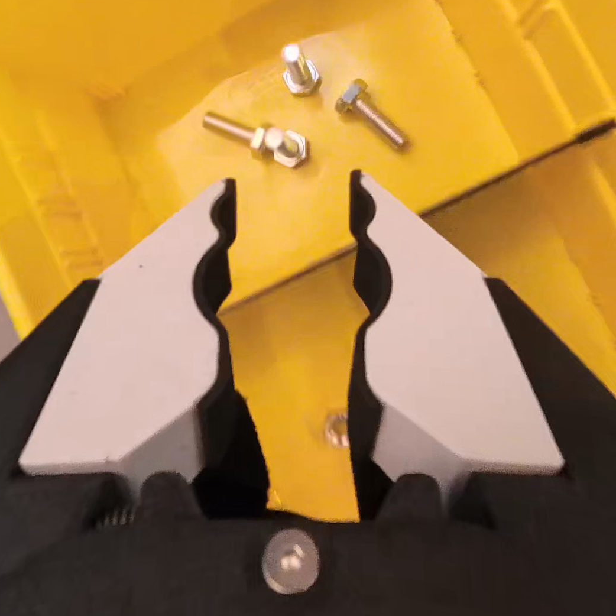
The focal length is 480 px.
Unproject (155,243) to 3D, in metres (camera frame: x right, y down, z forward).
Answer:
(-0.033, -0.015, 0.102)

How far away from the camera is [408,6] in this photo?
21.4 centimetres

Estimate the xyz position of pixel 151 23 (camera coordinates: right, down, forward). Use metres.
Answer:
(-0.072, -0.132, 0.199)

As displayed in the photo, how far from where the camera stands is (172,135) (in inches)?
9.54

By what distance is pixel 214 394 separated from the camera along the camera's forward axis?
0.074 m

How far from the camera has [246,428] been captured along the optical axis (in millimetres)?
259

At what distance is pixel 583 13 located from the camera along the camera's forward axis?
0.137 m

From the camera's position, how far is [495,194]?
225mm

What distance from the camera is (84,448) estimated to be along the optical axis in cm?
6.7

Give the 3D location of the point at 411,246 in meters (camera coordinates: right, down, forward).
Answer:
(0.022, -0.014, 0.102)

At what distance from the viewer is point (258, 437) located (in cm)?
26.5

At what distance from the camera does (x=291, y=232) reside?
24.3cm
